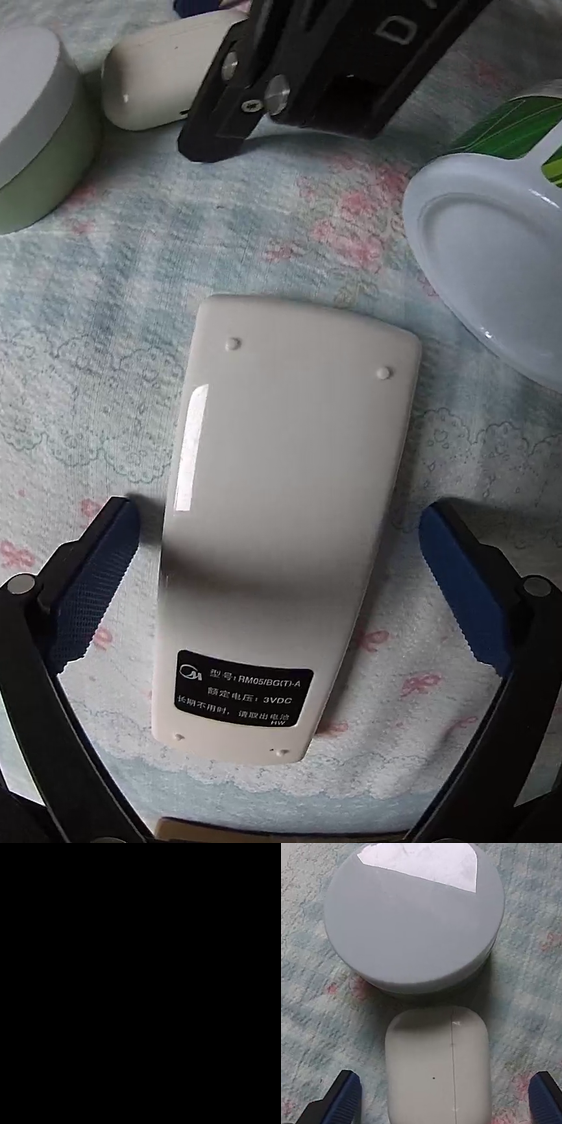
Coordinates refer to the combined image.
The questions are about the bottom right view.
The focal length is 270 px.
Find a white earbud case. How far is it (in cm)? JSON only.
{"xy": [438, 1075], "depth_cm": 10.0}
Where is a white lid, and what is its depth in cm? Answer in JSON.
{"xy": [414, 907], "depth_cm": 8.8}
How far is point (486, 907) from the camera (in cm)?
8.8
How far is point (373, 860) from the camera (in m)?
0.091
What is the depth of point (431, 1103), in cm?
9.8
